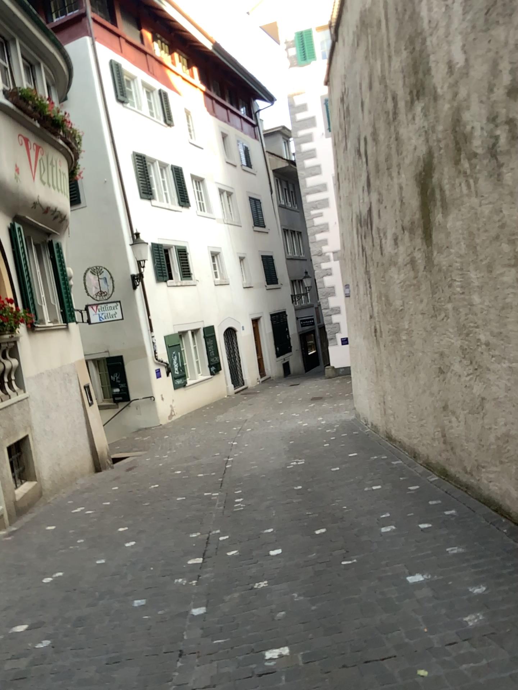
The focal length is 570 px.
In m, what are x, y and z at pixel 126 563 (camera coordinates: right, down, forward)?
(-1.05, 1.81, 4.59)

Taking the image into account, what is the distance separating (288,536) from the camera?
15.0ft

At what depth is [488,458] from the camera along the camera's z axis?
13.9 ft

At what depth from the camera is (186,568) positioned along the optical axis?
13.9 feet

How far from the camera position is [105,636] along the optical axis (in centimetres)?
327

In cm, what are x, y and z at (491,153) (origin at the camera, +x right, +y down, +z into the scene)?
(142, -112, 348)

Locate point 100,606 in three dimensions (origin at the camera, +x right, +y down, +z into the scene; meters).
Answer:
(-1.03, 1.75, 3.73)

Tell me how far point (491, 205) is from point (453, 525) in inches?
88.4

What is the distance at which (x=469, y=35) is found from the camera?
363 centimetres

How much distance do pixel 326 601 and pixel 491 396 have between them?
1878mm

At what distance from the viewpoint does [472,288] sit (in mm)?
4133

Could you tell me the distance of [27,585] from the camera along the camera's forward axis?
4.35m

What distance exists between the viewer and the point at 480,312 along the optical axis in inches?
161

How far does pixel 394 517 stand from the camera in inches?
179

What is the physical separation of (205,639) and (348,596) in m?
0.83
